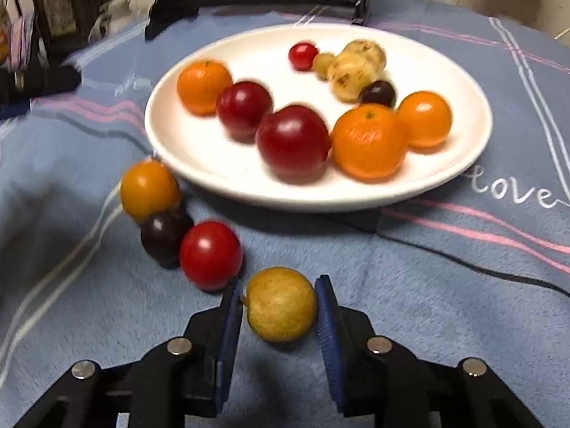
Q: To drag a cursor across this photo from the dark plum to the yellow-brown round fruit at 281,305, which way would you move the mouse, right or left?
A: Right
Q: Sweeping the dark plum farther from the yellow-brown round fruit at 281,305: fingers go on which side of the dark plum, right or left, in the camera view?
A: Right
